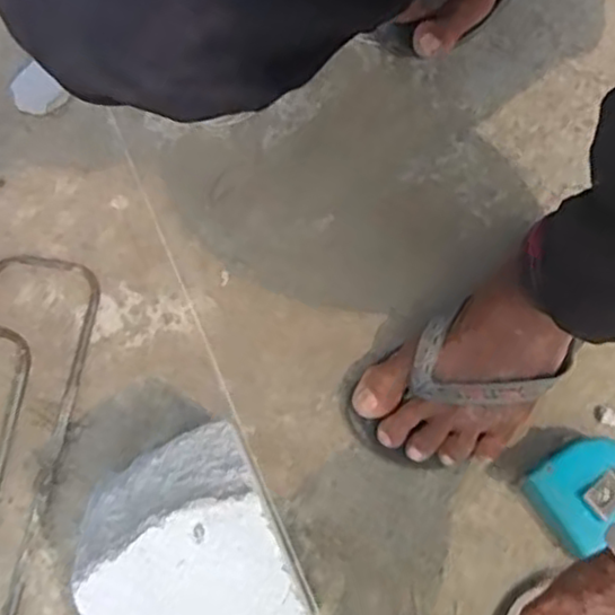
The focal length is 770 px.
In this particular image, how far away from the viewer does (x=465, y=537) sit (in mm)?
577

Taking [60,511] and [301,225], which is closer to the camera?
[60,511]

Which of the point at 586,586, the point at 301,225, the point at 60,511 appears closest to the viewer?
the point at 586,586

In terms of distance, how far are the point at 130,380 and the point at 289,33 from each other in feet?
1.06

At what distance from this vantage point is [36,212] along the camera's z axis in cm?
64.0

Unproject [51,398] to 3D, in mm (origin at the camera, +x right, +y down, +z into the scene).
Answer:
(-194, 68, 591)

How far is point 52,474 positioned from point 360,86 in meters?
0.41

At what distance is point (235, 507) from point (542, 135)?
1.459 ft

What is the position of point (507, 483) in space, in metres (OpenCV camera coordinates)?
(0.147, 0.128, 0.582)

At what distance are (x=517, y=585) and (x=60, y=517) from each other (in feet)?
1.09

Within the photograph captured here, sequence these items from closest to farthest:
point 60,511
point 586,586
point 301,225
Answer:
point 586,586 → point 60,511 → point 301,225

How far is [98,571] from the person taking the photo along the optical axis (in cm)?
37.6

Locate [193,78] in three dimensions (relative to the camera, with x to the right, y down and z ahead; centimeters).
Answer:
(-5.5, -11.1, 36.4)

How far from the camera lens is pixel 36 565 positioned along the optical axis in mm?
562

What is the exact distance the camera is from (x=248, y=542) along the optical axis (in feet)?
1.25

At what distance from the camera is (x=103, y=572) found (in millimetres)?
375

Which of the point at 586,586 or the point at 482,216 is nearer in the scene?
the point at 586,586

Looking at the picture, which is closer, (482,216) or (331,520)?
(331,520)

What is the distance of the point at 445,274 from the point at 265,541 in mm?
312

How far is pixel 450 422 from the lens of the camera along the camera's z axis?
56.6 cm

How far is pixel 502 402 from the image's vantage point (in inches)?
22.20

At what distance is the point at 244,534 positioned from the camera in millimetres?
382

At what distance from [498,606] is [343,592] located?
0.11 metres
